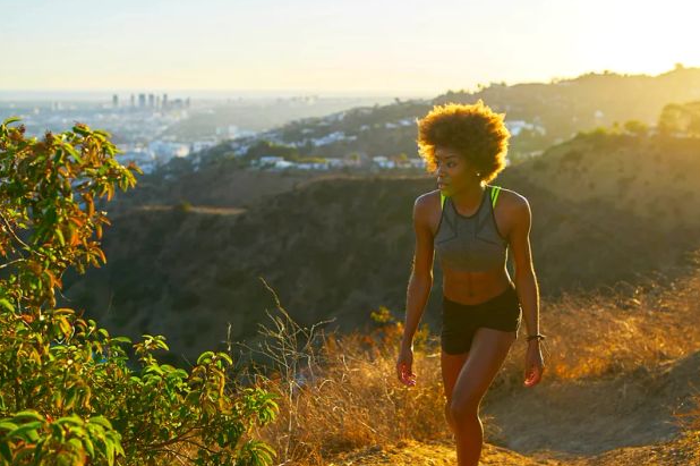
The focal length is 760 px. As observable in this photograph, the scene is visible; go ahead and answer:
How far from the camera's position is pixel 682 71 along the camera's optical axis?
7744 centimetres

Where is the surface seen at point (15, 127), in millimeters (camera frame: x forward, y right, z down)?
(2498, -1098, -345)

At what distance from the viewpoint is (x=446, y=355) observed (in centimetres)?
340

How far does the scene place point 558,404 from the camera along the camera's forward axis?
20.3 feet

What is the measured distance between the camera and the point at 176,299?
1488 inches

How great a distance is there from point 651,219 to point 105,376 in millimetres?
36097

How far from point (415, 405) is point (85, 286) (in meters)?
38.0

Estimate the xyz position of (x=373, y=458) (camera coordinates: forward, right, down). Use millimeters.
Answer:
(4000, 123, 1197)

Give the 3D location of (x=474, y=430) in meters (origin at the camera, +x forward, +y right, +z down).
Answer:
(3.27, 0.54, 0.86)

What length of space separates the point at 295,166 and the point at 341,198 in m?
25.5

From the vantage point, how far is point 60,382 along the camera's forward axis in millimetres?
2380

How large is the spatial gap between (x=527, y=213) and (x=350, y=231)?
1495 inches

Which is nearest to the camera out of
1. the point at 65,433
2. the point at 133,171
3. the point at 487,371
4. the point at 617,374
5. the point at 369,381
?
the point at 65,433

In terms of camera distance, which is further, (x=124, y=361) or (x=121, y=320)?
(x=121, y=320)

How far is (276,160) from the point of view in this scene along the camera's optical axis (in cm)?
7350

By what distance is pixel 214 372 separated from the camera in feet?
9.43

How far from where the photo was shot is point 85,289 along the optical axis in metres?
39.5

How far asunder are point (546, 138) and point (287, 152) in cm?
2636

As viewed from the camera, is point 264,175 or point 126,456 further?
point 264,175

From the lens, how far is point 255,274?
1510 inches

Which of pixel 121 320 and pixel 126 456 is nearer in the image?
pixel 126 456

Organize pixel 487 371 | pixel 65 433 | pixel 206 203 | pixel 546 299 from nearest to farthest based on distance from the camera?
1. pixel 65 433
2. pixel 487 371
3. pixel 546 299
4. pixel 206 203

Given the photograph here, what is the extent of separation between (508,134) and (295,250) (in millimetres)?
37171
